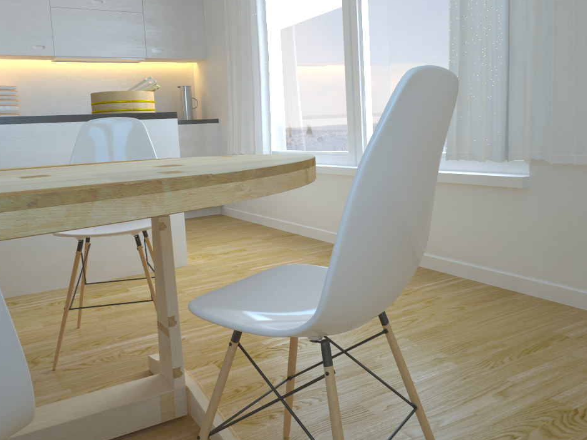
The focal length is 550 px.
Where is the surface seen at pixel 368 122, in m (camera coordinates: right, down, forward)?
(0.48, -0.63, 3.53)

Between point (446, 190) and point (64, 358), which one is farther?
point (446, 190)

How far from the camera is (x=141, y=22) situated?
508cm

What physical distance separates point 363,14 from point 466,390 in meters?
2.50

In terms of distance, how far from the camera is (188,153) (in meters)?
5.26

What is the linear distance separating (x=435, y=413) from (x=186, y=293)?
1.61 meters

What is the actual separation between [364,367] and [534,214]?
1.57 metres

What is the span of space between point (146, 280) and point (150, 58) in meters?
2.81

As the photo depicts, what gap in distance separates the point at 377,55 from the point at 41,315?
7.73 feet

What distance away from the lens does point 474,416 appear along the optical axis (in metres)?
1.55

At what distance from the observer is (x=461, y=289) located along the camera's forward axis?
2685 mm

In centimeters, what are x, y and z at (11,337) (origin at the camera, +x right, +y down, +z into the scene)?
(-29, 12, 58)

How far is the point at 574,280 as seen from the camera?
2346 millimetres

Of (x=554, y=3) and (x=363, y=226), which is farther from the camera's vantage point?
(x=554, y=3)

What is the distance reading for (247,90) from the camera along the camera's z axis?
178 inches

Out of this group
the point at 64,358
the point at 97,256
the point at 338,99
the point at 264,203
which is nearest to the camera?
the point at 64,358

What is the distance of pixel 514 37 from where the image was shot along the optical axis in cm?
231

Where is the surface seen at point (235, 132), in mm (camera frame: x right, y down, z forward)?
(-502, -765, 4801)

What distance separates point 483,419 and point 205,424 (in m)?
0.81

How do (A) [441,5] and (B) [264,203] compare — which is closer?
(A) [441,5]

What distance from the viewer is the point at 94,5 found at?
486 centimetres

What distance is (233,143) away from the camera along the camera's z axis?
480 cm

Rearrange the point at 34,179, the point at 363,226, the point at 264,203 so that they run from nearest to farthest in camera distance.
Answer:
the point at 363,226
the point at 34,179
the point at 264,203
